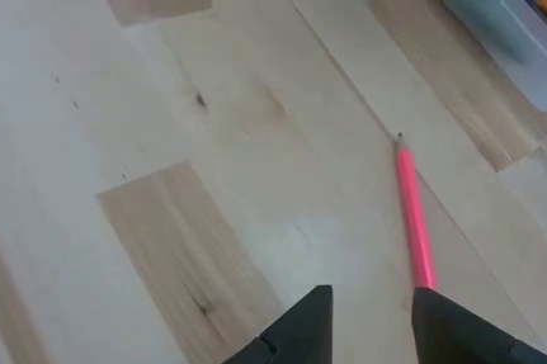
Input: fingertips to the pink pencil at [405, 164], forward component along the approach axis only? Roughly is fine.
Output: 4 inches.
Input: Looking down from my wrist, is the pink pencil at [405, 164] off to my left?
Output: No.
